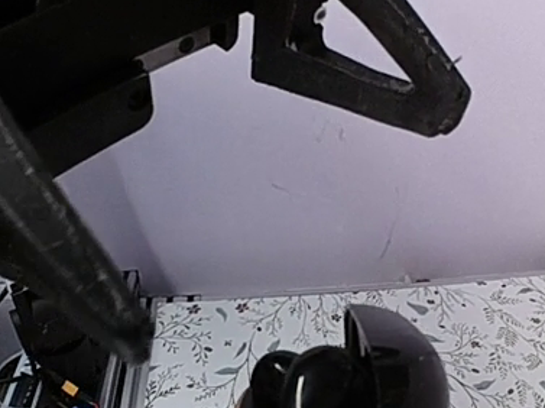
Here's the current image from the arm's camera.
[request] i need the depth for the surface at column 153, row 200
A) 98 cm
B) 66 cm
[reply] B
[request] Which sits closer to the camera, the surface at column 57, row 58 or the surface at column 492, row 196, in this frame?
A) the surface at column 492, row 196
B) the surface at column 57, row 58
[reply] B
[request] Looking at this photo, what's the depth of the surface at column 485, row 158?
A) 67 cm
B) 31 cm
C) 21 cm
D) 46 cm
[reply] A
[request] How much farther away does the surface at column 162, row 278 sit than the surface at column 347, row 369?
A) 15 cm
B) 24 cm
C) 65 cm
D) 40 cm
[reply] C
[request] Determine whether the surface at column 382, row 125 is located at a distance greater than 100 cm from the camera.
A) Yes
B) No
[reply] B
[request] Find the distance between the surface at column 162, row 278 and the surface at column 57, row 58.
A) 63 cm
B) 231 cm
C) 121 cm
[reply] A
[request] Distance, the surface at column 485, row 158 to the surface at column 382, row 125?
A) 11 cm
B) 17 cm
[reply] B
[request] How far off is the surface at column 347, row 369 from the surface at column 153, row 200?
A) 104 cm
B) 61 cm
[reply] B
